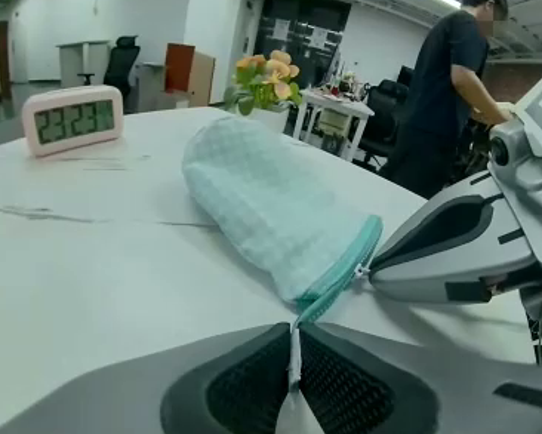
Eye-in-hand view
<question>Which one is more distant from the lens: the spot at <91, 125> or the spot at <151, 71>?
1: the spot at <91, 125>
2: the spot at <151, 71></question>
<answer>2: the spot at <151, 71></answer>
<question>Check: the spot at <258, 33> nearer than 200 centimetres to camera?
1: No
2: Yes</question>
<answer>1: No</answer>
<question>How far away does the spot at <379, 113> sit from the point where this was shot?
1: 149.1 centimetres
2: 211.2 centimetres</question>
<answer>2: 211.2 centimetres</answer>
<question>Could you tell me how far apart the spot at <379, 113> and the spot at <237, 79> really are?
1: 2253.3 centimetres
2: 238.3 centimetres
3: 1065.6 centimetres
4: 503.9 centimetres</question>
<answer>2: 238.3 centimetres</answer>
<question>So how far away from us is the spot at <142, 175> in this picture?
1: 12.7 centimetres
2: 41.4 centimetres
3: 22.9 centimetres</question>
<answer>3: 22.9 centimetres</answer>
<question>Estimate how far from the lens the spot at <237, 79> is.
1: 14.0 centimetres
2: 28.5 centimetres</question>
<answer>2: 28.5 centimetres</answer>
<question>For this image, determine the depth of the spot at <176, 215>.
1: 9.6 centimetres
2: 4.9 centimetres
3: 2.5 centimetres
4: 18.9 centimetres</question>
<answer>4: 18.9 centimetres</answer>
